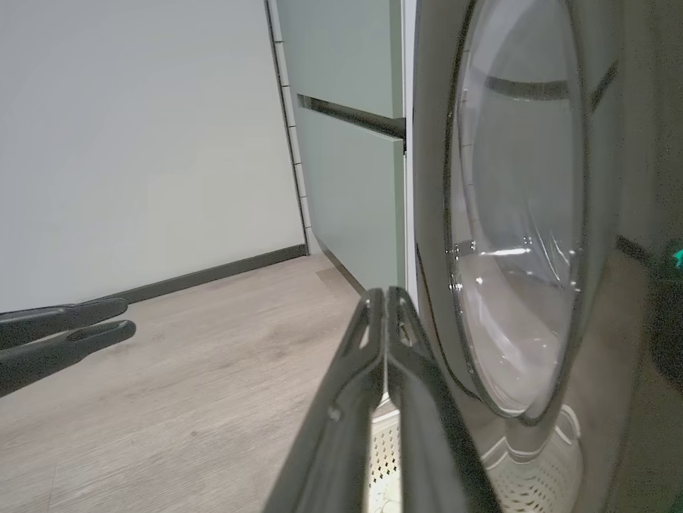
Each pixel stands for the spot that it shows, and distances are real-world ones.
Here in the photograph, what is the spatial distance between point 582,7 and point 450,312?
0.343 m

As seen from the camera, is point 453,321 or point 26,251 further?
point 26,251

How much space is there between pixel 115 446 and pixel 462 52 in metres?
0.834

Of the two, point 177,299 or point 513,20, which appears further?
point 177,299

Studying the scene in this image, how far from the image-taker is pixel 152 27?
3.075ft

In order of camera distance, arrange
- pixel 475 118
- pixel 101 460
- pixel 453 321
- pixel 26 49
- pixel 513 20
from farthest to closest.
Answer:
1. pixel 26 49
2. pixel 101 460
3. pixel 453 321
4. pixel 475 118
5. pixel 513 20

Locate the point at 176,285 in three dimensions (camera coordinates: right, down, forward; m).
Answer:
(-0.484, 0.086, 1.152)

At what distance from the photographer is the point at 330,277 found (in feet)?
3.748

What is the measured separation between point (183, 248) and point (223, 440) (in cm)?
66.9

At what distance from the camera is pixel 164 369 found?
0.861 m

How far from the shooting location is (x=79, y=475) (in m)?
0.644

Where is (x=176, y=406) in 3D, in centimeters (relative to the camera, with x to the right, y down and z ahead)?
(-32.4, 29.6, 76.8)

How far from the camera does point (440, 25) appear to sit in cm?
39.7

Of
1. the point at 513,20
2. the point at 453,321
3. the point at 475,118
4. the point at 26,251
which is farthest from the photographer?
the point at 26,251

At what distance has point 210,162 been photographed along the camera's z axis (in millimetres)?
1106

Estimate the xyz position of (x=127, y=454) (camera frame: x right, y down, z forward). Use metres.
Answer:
(-0.372, 0.346, 0.681)

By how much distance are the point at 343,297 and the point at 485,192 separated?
0.681 meters

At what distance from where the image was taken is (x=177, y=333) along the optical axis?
96.4cm

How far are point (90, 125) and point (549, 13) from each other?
1.057 meters

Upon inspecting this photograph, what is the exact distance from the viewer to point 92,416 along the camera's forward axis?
0.757 metres

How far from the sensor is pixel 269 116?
1.109m

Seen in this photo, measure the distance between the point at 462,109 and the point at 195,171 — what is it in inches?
35.12

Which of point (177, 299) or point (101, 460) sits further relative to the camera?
point (177, 299)
